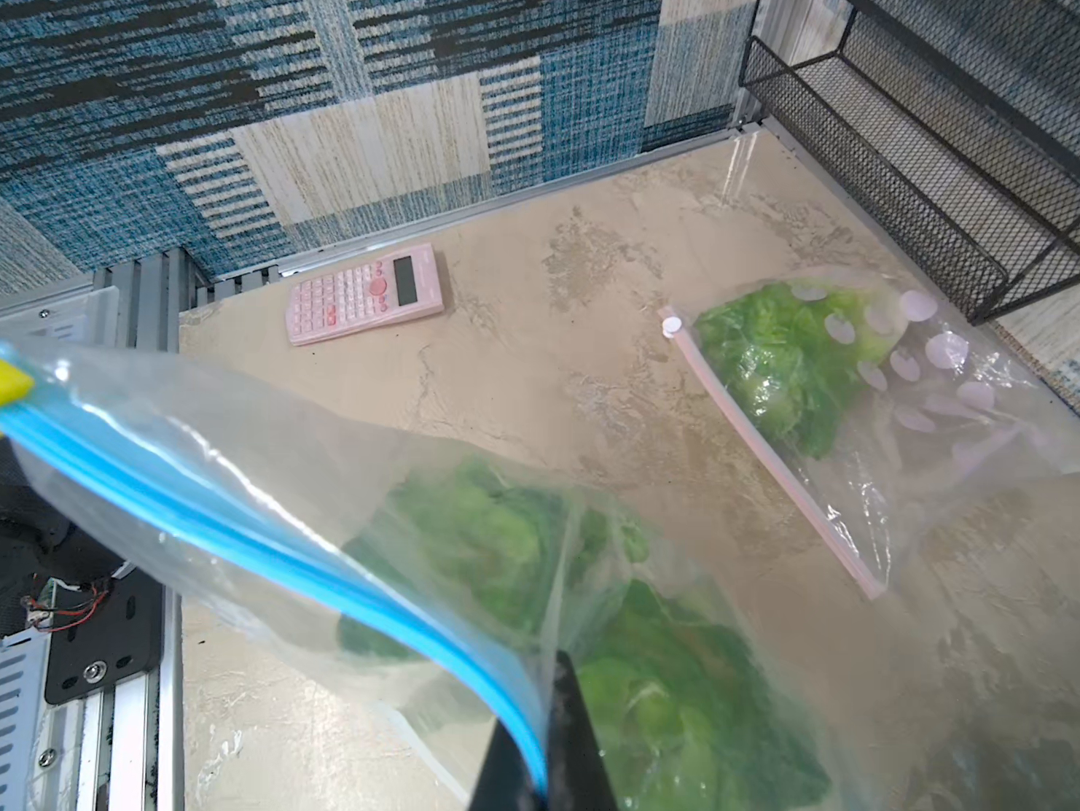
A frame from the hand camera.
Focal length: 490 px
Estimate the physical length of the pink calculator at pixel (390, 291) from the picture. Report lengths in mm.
155 millimetres
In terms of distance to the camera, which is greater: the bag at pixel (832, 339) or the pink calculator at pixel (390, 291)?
the pink calculator
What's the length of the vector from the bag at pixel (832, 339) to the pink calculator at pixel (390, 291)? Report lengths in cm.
39.2 centimetres
